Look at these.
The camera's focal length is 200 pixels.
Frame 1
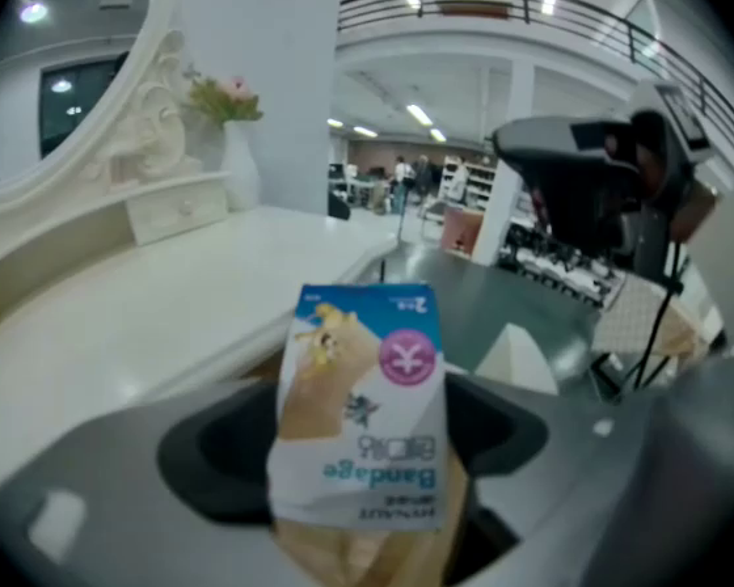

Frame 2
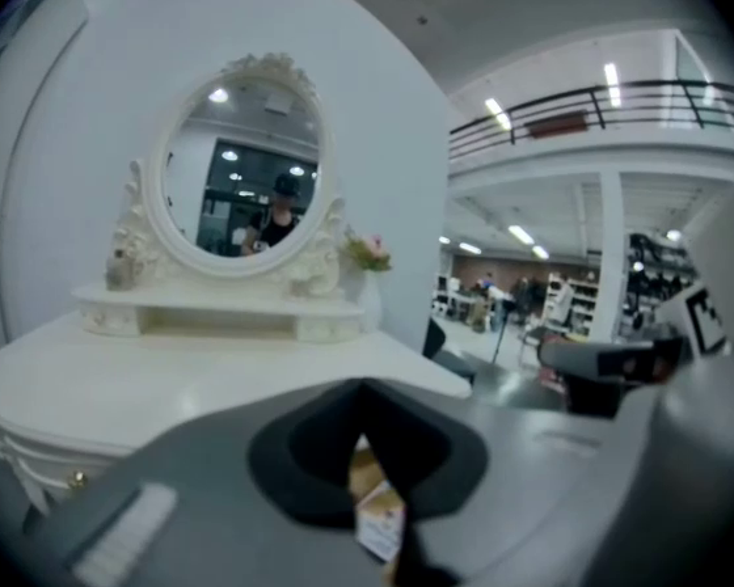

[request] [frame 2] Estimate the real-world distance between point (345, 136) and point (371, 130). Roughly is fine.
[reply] It comes to 126 mm.
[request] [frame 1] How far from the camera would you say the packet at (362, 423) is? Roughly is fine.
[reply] Roughly 77 mm.
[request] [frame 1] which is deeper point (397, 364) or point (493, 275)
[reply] That would be point (493, 275).
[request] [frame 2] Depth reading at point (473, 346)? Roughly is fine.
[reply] Depth: 3146 mm.
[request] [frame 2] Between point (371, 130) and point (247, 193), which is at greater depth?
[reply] It's point (371, 130).
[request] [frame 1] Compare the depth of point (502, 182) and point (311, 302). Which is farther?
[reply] That would be point (502, 182).
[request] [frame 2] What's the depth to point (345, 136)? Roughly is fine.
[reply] Maybe 555 mm.
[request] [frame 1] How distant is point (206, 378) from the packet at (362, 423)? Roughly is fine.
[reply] 88 mm
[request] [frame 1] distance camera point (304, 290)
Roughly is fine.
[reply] About 109 mm from the camera.
